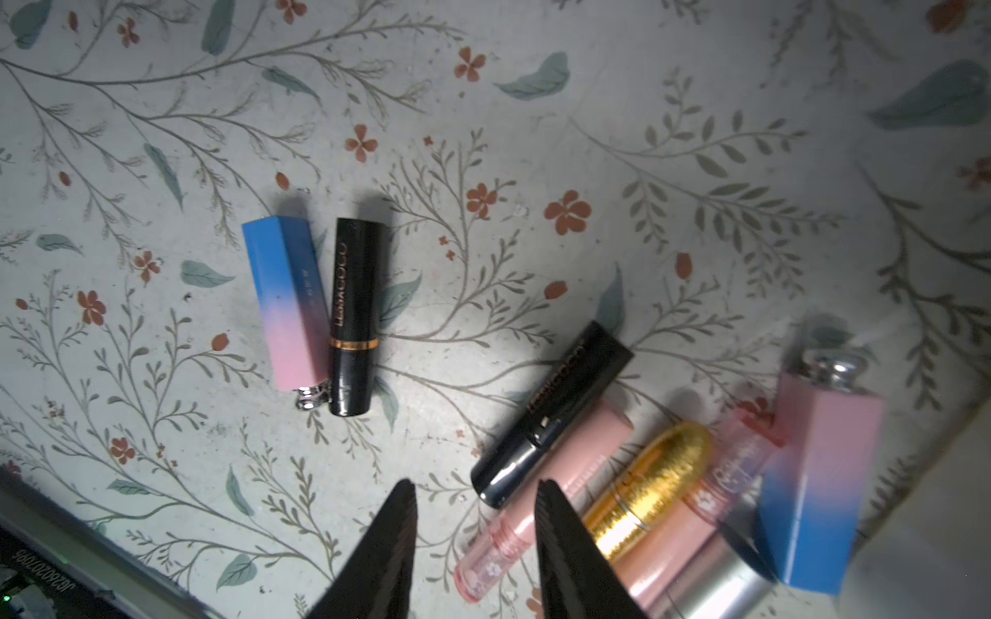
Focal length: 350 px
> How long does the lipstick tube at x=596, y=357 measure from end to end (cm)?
8.0cm
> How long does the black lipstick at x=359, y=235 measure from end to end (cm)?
7.6cm
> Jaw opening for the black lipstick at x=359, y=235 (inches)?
0.7in
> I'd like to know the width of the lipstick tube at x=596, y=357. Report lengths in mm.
17mm
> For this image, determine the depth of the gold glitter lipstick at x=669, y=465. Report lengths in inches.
5.1in
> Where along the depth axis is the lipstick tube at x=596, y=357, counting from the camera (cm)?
12.9cm
